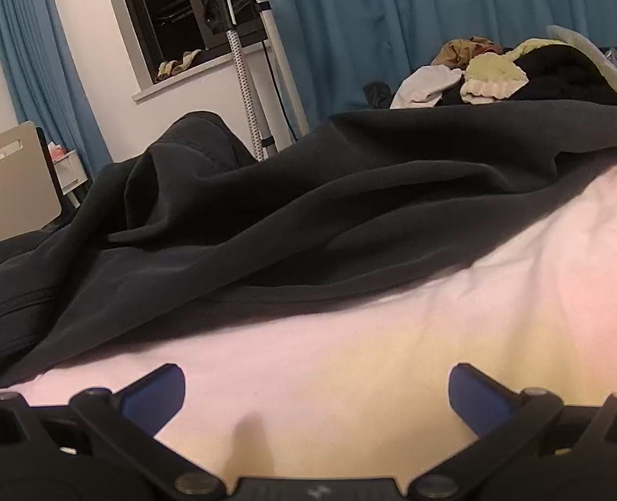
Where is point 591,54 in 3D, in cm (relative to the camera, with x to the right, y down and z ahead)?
(70.3, -50.4, 74.7)

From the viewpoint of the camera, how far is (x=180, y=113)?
5.137ft

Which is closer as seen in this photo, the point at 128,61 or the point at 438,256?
the point at 438,256

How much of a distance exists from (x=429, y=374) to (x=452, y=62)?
1.130 m

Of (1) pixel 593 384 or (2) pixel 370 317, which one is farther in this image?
(2) pixel 370 317

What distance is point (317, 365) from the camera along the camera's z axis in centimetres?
20.6

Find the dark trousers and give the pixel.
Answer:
(272, 213)

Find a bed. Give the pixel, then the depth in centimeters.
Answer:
(517, 268), 21.9 centimeters

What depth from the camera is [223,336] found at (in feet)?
0.820

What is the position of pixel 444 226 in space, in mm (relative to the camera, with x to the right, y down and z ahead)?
(84, -15, 241)

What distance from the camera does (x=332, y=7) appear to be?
1171mm

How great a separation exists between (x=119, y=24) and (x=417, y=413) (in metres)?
1.839

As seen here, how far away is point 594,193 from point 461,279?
0.472 feet

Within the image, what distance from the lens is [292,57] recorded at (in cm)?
119.0

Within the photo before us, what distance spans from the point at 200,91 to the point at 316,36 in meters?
0.529

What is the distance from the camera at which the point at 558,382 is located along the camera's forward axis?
14.4 centimetres

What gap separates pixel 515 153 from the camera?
0.852ft

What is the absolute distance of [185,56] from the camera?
150.3 cm

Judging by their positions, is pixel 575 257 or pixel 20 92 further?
pixel 20 92
